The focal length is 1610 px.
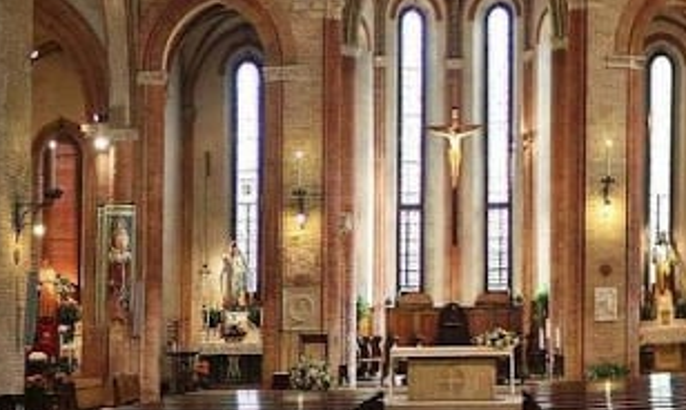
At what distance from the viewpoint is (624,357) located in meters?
31.1

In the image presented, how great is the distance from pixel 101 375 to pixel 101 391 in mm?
2604

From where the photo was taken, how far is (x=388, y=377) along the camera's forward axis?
36.1m

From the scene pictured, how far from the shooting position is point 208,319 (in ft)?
125

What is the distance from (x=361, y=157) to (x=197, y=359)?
7.08 metres

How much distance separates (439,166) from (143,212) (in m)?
12.8

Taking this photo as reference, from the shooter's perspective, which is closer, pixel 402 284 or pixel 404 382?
pixel 404 382

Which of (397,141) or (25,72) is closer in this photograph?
(25,72)

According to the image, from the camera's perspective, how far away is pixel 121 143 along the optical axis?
31754 mm

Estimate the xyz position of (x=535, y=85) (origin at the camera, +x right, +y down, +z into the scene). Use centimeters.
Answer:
(492, -305, 4095)

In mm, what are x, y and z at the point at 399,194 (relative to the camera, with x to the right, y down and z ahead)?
(1527, -269, 43302)

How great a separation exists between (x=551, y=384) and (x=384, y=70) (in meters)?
16.3

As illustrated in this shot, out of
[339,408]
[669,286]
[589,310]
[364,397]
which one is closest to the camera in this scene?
[339,408]

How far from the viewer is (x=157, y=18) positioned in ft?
104

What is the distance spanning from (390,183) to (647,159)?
22.9 feet

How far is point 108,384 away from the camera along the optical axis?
1166 inches

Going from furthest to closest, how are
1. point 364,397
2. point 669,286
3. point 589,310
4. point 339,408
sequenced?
point 669,286 → point 589,310 → point 364,397 → point 339,408

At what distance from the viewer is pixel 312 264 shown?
1253 inches

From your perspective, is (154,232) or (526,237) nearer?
(154,232)

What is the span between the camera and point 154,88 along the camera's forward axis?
105 feet

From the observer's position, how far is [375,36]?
4203 cm

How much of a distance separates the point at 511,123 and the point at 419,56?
121 inches

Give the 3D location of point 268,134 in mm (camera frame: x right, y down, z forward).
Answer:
(-1474, -1390, 32044)
